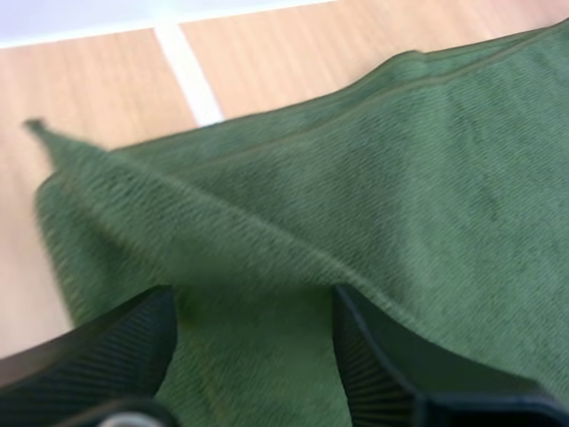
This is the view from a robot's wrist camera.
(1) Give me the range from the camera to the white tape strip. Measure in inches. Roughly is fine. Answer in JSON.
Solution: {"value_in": 6}
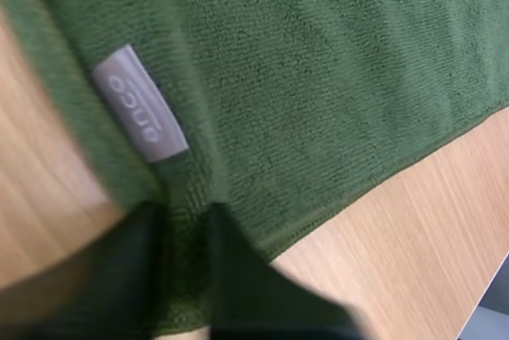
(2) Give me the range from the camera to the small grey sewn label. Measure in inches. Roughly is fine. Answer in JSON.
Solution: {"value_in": 4}
